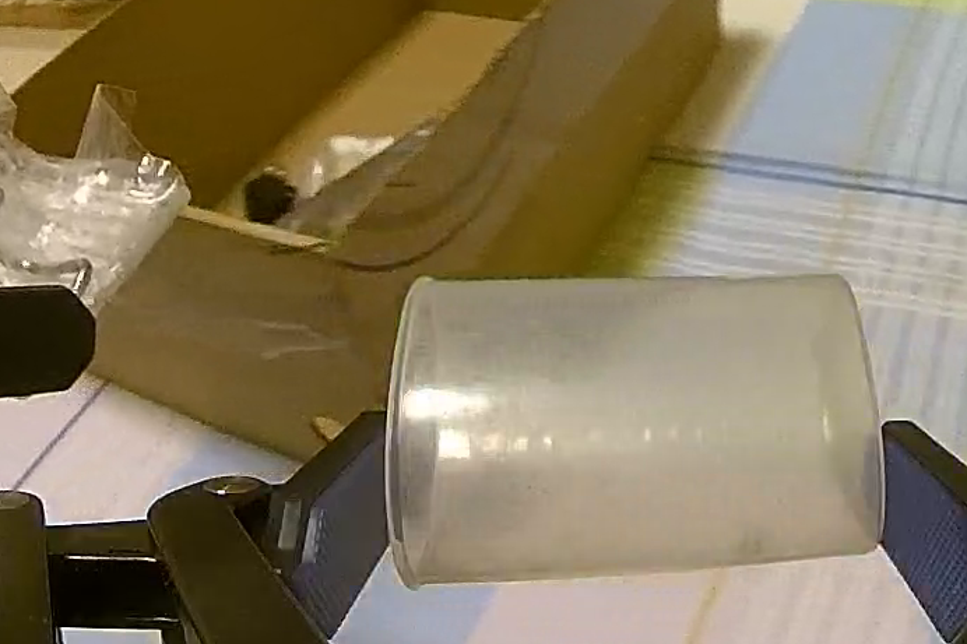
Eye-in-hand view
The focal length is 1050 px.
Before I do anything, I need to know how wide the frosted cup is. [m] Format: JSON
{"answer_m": 0.041}
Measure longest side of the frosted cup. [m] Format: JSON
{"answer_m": 0.064}
